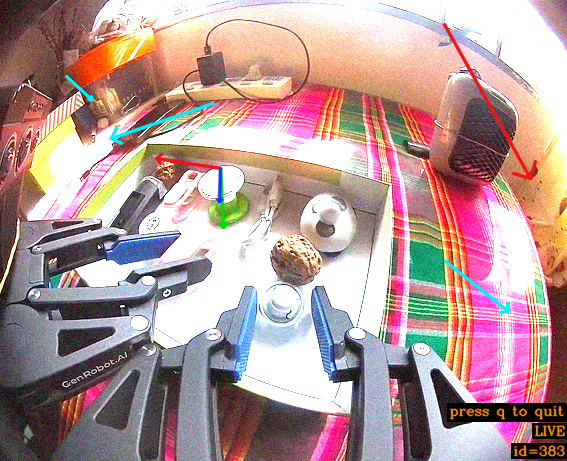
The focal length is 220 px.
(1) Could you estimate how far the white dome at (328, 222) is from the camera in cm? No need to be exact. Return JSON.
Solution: {"answer_cm": 14}
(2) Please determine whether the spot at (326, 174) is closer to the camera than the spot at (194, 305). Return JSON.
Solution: {"answer": false}
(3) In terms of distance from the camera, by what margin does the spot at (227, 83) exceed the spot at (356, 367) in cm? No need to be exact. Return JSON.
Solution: {"answer_cm": 24}
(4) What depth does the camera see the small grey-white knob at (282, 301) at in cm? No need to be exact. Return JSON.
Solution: {"answer_cm": 11}
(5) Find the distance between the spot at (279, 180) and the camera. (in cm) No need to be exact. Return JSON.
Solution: {"answer_cm": 17}
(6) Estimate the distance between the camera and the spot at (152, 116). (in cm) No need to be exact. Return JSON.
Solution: {"answer_cm": 30}
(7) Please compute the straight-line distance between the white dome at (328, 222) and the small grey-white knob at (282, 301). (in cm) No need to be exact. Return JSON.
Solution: {"answer_cm": 6}
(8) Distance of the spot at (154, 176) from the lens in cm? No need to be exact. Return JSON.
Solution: {"answer_cm": 18}
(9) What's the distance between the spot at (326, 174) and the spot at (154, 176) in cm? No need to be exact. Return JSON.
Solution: {"answer_cm": 16}
